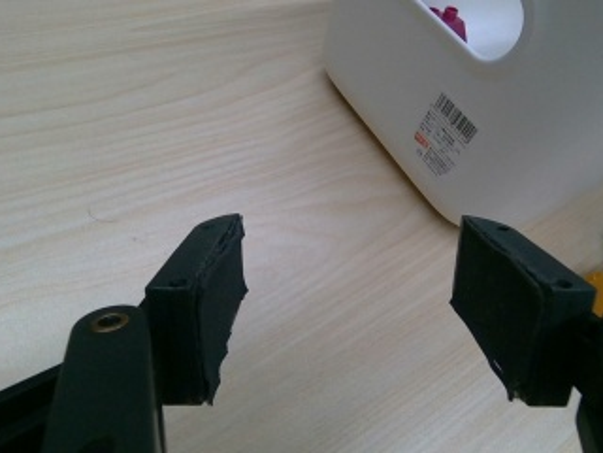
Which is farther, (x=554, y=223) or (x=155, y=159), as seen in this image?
(x=554, y=223)

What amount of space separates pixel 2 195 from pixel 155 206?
66mm

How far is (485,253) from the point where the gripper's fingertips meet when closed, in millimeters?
36

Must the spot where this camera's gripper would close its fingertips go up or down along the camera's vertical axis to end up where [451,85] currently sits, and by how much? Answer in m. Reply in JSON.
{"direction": "up", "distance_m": 0.068}

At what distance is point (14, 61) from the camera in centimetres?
23.2

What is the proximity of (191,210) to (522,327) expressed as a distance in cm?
16.0

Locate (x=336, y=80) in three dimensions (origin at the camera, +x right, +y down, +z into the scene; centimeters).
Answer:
(2.1, -8.9, 24.9)

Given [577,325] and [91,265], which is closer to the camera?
[577,325]

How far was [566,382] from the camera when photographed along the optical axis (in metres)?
0.07

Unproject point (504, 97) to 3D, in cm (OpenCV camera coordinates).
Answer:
(7.9, -5.0, 15.5)

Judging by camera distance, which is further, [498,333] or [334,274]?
[334,274]

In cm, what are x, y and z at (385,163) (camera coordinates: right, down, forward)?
(5.0, -3.7, 24.1)

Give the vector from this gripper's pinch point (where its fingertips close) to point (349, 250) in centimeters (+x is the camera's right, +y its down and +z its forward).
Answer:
(1.0, 0.4, 9.1)

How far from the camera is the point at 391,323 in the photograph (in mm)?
187

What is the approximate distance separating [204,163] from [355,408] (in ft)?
0.46

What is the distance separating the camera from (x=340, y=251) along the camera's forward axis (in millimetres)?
203

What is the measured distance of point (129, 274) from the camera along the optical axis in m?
0.18

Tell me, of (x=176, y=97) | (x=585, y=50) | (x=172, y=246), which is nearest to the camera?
(x=585, y=50)

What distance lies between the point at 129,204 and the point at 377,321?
0.422ft

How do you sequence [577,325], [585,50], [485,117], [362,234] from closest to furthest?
[577,325] → [585,50] → [485,117] → [362,234]

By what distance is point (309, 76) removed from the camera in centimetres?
27.1

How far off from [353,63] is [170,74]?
10.9 cm

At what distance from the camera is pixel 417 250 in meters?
0.21

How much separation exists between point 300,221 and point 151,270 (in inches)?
2.90

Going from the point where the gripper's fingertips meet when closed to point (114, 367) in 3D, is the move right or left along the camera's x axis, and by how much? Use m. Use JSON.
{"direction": "left", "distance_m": 0.040}

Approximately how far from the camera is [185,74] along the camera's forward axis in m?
0.25

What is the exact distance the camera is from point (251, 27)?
0.29m
